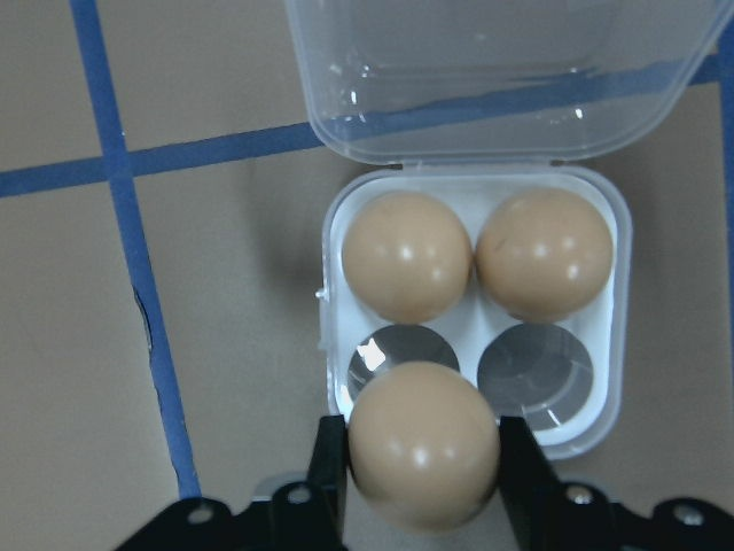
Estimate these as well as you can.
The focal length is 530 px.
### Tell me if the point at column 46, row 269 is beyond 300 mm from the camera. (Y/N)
N.

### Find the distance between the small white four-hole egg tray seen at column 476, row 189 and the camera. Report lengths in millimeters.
The small white four-hole egg tray seen at column 476, row 189 appears at a camera distance of 176 mm.

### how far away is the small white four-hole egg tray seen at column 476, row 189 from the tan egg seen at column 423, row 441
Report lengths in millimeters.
Measured point to point, the tan egg seen at column 423, row 441 and the small white four-hole egg tray seen at column 476, row 189 are 86 mm apart.

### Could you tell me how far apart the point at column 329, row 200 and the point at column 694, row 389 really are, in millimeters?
From the point at column 329, row 200 to the point at column 694, row 389 it is 169 mm.

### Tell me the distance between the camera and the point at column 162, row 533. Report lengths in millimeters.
The point at column 162, row 533 has a depth from the camera of 99 mm.

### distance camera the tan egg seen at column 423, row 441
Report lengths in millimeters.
The camera is separated from the tan egg seen at column 423, row 441 by 131 mm.

